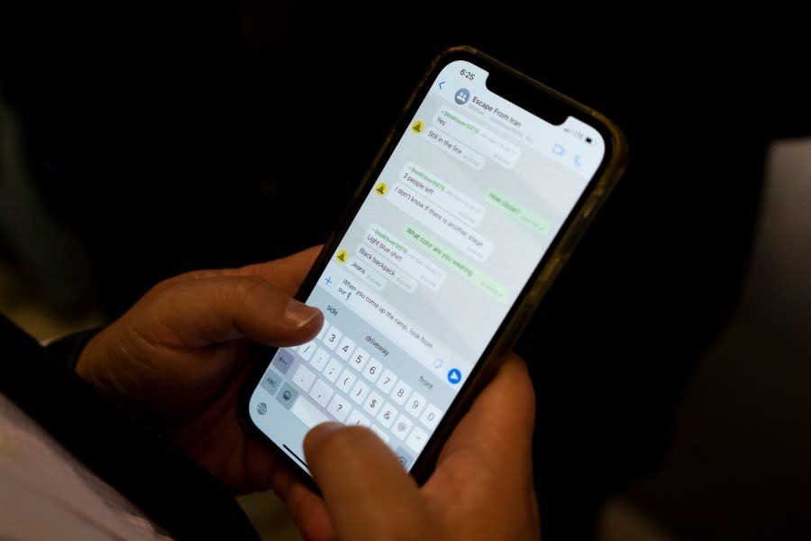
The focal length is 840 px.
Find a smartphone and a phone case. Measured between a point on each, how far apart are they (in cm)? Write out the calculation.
Smartphone: at (439, 260), depth ≈ 26.4 cm
Phone case: at (542, 270), depth ≈ 24.8 cm
Difference across the image ≈ 3.0 cm
Depth difference = 26.4 - 24.8 = 1.6 cm
Total distance = sqrt(difference across the image^2 + depth difference^2) = sqrt(3.0^2 + 1.6^2) = 3.4 cm
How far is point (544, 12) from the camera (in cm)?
35.1
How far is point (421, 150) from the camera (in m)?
0.27
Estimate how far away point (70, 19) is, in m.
0.37
